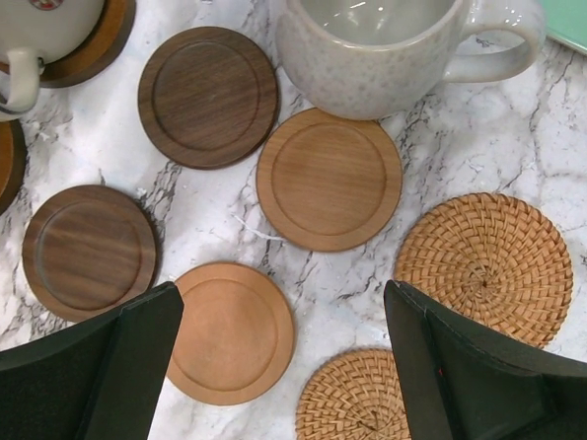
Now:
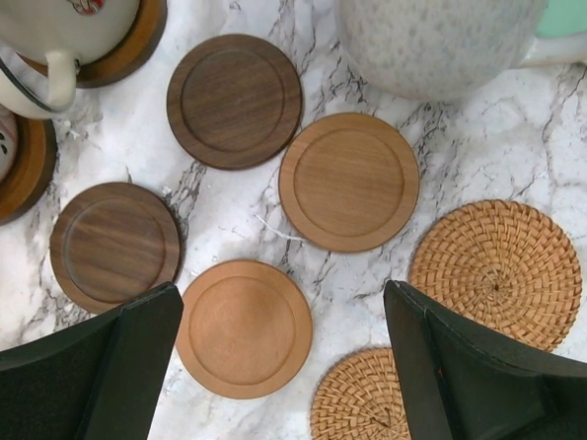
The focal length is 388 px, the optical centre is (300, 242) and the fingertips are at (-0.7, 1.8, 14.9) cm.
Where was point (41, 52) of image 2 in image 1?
[3, 51]
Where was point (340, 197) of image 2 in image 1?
[321, 195]
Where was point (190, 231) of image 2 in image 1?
[167, 234]
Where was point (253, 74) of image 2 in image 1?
[226, 68]
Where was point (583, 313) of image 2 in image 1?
[575, 308]
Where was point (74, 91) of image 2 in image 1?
[38, 91]
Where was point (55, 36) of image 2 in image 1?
[15, 33]
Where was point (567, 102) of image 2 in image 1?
[555, 88]
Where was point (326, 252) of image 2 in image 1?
[307, 251]
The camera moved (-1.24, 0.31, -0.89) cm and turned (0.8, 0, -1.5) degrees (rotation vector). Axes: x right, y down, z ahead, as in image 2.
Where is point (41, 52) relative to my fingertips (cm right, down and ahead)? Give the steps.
Same point in image 1: (3, 51)
Lens distortion: small
Without the rotation = (3, 51) rotated by (-0.8, 0, 1.5) degrees = (10, 50)
Disparity in x = 10 - 41 = -31 px
Pixels from centre = 10 - 300 = -290 px
Depth = (focal length * move right - pixels from centre * move ahead) / disparity = (388 * (-1.24) - (-290) * (-0.89)) / (-31) = (-481.12 - 258.1) / (-31) = -739.22 / (-31) = 23.8 cm
Right of the camera: about -16.1 cm
Down from the camera: about -11.8 cm
From the fingertips = (right, down, depth) - fingertips = (-16.1, -11.8, 23.8) - (-0.7, 1.8, 14.9) = (-15.4, -13.6, 8.9) cm
Is that point where the fingertips would close? no
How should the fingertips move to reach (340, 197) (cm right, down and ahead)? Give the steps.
Same point in image 1: (321, 195)
Lens distortion: small
Without the rotation = (321, 195) rotated by (-0.8, 0, 1.5) degrees = (322, 201)
Disparity in x = 322 - 340 = -18 px
Pixels from centre = 322 - 300 = 22 px
Depth = (focal length * move right - pixels from centre * move ahead) / disparity = (388 * (-1.24) - 22 * (-0.89)) / (-18) = (-481.12 - (-19.58)) / (-18) = -461.54 / (-18) = 25.6 cm
Right of the camera = (x - centre x) * depth / focal length = (340 - 300) * 25.6 / 388 = 2.6 cm
Down from the camera = (y - centre y) * depth / focal length = (197 - 242) * 25.6 / 388 = -3.0 cm
From the fingertips = (right, down, depth) - fingertips = (2.6, -3.0, 25.6) - (-0.7, 1.8, 14.9) = (3.3, -4.8, 10.7) cm
Is that point where the fingertips would close? no
